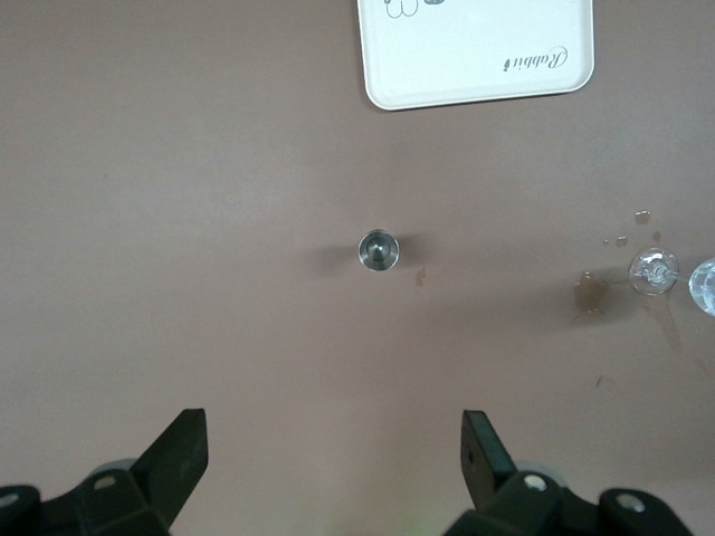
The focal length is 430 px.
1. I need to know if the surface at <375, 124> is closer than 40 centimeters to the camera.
no
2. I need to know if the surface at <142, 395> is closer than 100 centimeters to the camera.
yes
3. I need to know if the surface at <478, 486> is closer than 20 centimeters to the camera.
yes
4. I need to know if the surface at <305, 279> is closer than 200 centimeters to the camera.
yes
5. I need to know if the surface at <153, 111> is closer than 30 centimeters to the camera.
no
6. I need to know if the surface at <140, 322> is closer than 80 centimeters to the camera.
yes
